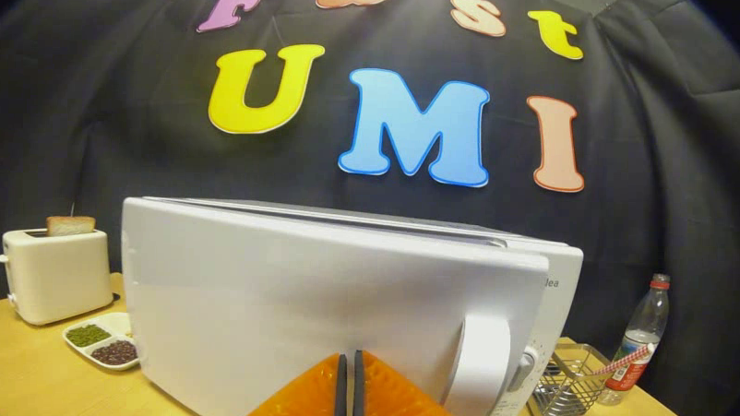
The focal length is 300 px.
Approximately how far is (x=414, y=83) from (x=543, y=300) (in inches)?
25.17

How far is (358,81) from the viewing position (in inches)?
26.37

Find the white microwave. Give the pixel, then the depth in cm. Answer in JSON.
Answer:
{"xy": [551, 307], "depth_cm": 18.5}

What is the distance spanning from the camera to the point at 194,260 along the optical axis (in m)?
0.161

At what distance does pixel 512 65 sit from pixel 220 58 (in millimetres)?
809

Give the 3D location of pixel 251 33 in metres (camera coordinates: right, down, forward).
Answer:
(-0.340, -0.611, 0.709)

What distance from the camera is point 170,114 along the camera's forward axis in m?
0.660

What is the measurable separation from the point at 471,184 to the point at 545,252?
461mm

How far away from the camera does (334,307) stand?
5.33 inches

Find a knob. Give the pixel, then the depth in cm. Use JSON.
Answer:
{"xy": [520, 373], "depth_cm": 17.3}

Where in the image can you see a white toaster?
(54, 274)

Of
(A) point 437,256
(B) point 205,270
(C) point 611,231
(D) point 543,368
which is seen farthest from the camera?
(C) point 611,231

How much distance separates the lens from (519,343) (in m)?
0.121

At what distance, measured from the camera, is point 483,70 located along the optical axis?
67.5 centimetres

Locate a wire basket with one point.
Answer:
(569, 386)

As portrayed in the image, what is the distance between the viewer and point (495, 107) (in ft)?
2.156

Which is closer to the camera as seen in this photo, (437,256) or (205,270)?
(437,256)

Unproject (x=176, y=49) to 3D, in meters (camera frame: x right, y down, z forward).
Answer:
(-0.604, -0.613, 0.693)

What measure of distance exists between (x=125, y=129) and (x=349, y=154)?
68.3 cm

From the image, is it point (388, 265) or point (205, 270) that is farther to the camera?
point (205, 270)

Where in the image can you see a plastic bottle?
(641, 339)

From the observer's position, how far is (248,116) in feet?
2.179
